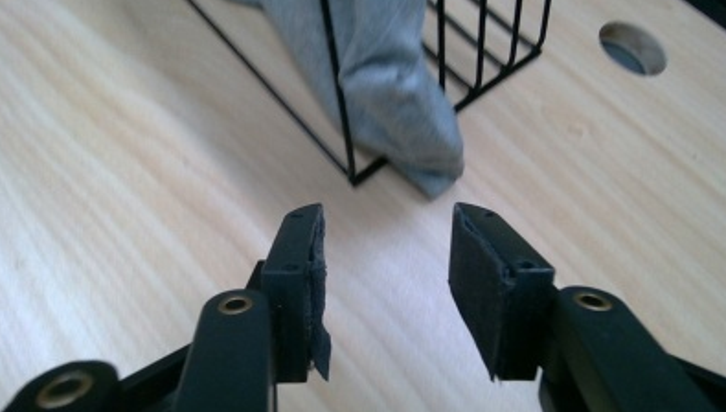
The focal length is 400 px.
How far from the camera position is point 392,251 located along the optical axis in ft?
0.60

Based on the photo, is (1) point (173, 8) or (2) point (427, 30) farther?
(2) point (427, 30)

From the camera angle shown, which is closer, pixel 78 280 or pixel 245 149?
pixel 78 280

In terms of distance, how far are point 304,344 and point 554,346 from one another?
0.04m

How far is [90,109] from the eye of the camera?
0.19 meters

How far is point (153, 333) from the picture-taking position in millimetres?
152

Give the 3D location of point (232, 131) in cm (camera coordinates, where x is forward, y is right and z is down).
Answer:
(19.5, -6.4, -3.7)

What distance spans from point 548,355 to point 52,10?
272 millimetres

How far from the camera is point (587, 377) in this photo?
0.186ft

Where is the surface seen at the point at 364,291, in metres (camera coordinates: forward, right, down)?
(0.174, 0.001, 0.037)

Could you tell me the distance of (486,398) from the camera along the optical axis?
0.17 meters

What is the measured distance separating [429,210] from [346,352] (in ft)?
0.25

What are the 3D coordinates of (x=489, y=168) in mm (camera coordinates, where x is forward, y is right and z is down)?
(214, 67, -20)

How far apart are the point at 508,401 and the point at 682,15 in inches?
12.60

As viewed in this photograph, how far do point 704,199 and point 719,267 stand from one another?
0.04m

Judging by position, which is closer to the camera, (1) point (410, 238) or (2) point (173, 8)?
(1) point (410, 238)

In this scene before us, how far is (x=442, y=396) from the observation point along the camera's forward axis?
16.2 cm

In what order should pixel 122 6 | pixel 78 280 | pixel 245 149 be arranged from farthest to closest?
pixel 122 6, pixel 245 149, pixel 78 280

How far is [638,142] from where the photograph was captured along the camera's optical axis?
0.24m

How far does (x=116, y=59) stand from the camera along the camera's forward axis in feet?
0.66

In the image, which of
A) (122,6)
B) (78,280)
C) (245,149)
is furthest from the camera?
(122,6)

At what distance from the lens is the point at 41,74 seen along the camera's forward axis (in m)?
0.19

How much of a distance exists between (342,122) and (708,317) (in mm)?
203
